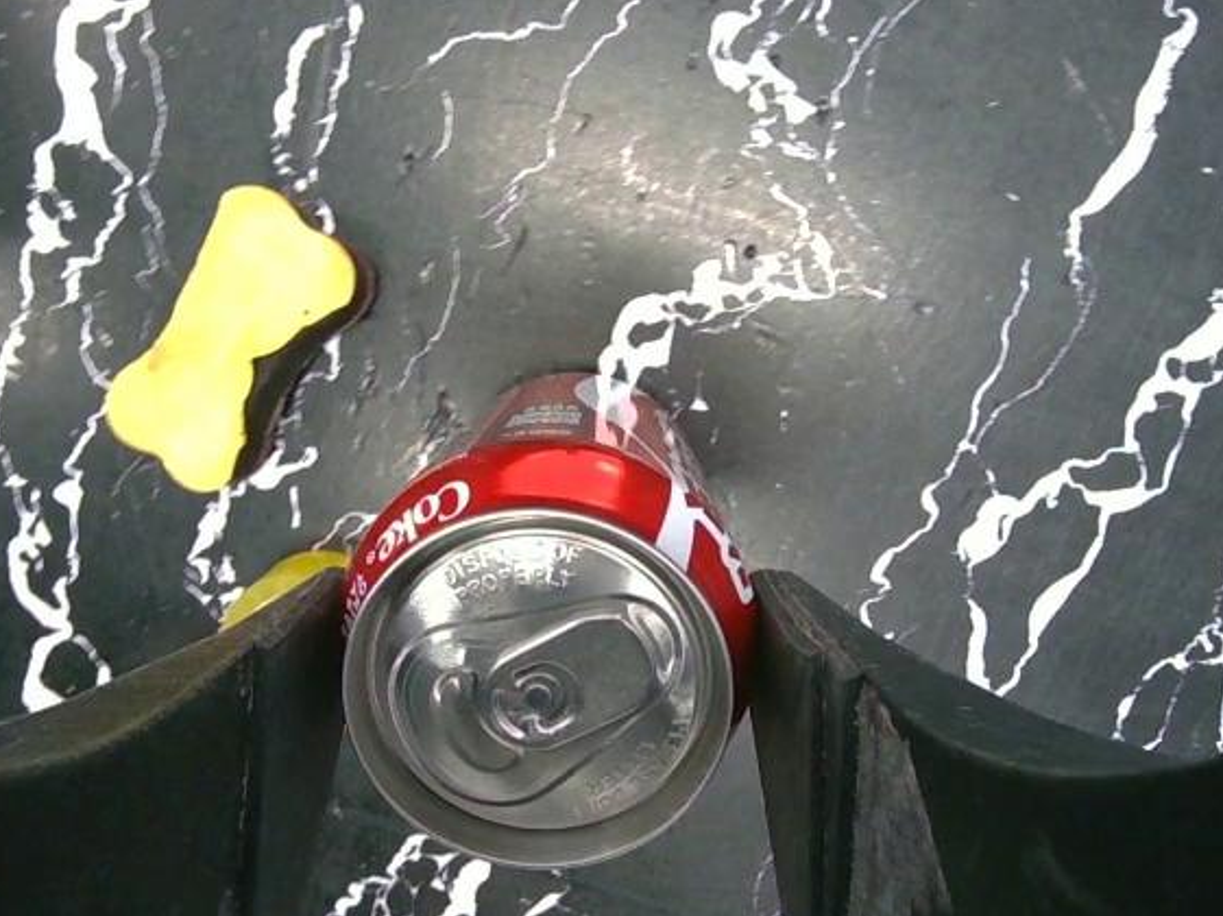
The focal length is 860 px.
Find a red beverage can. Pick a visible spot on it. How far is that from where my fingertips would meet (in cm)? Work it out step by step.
Where the fingertips would meet: pixel (556, 584), depth ≈ 14.9 cm
Red beverage can: pixel (550, 611), depth ≈ 11.4 cm
Ahead = object depth − fingertip depth = 11.4 − 14.9 = -3.5 cm
Right of the fingertips ≈ 0.1 cm
Down from the fingertips ≈ 0.0 cm
Distance = √(ahead² + right² + down²) = √((-3.5)² + 0.1² + 0.0²) = 3.5 cm
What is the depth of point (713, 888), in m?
0.26
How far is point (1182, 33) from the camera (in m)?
0.20
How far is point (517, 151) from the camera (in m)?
0.21
